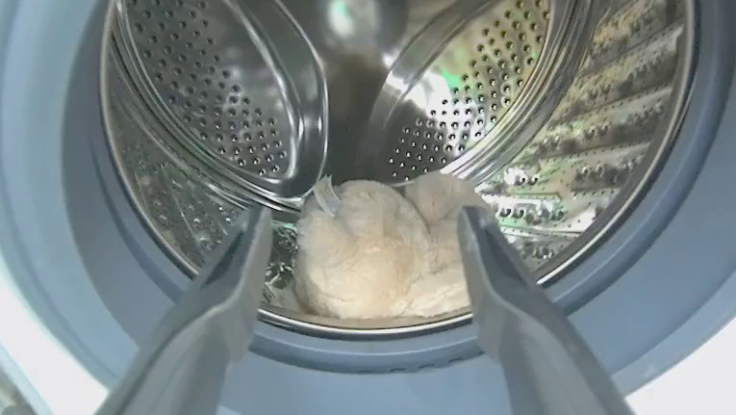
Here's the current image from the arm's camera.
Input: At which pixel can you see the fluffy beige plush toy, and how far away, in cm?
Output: 368,264, 35.6 cm
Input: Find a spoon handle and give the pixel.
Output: I can't answer that: there isn't a spoon handle in the photo.
